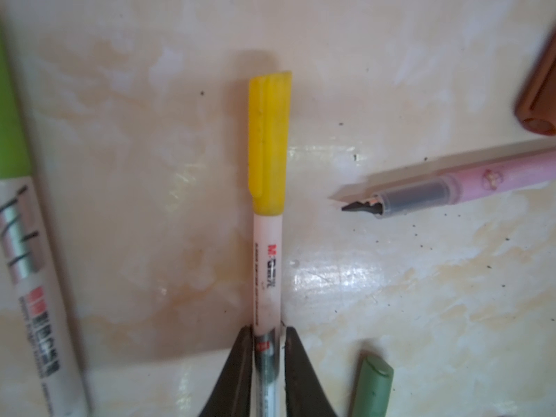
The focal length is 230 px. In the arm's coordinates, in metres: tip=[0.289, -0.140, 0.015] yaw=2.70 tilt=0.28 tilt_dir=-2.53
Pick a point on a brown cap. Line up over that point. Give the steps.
Brown cap: pixel (545, 93)
Spot straight below the gripper: (266, 339)
Offset right in the image ~ 0.104 m
Offset up in the image ~ 0.089 m
Image right, in the arm's axes = (cos(yaw), sin(yaw)) = (cos(2.70), sin(2.70)) = (-0.904, 0.427)
Image up, in the arm's axes = (-sin(yaw), cos(yaw)) = (-0.427, -0.904)
Move = offset right * image right + offset up * image up = 0.104 * (-0.904, 0.427) + 0.089 * (-0.427, -0.904) = (-0.132, -0.036) m
New position = tip + move = (0.289, -0.140) + (-0.132, -0.036) = (0.157, -0.176) m
Length of the move = sqrt((-0.132)**2 + (-0.036)**2) = 0.137 m
Lined up before the move (within 0.02 m)? 0.137 >= 0.02, so no
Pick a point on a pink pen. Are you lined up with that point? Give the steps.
Pink pen: pixel (466, 185)
Spot straight below the gripper: (266, 339)
Offset right in the image ~ 0.074 m
Offset up in the image ~ 0.058 m
Image right, in the arm's axes = (cos(yaw), sin(yaw)) = (cos(2.70), sin(2.70)) = (-0.904, 0.427)
Image up, in the arm's axes = (-sin(yaw), cos(yaw)) = (-0.427, -0.904)
Move = offset right * image right + offset up * image up = 0.074 * (-0.904, 0.427) + 0.058 * (-0.427, -0.904) = (-0.092, -0.021) m
New position = tip + move = (0.289, -0.140) + (-0.092, -0.021) = (0.197, -0.161) m
Length of the move = sqrt((-0.092)**2 + (-0.021)**2) = 0.094 m
Lined up (within 0.02 m)? 0.094 >= 0.02, so no
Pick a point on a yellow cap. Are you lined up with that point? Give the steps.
Yellow cap: pixel (269, 87)
Spot straight below the gripper: (266, 339)
Offset right in the image ~ -0.001 m
Offset up in the image ~ 0.086 m
Image right, in the arm's axes = (cos(yaw), sin(yaw)) = (cos(2.70), sin(2.70)) = (-0.904, 0.427)
Image up, in the arm's axes = (-sin(yaw), cos(yaw)) = (-0.427, -0.904)
Move = offset right * image right + offset up * image up = -0.001 * (-0.904, 0.427) + 0.086 * (-0.427, -0.904) = (-0.036, -0.078) m
New position = tip + move = (0.289, -0.140) + (-0.036, -0.078) = (0.253, -0.218) m
Length of the move = sqrt((-0.036)**2 + (-0.078)**2) = 0.086 m
Lined up (within 0.02 m)? 0.086 >= 0.02, so no
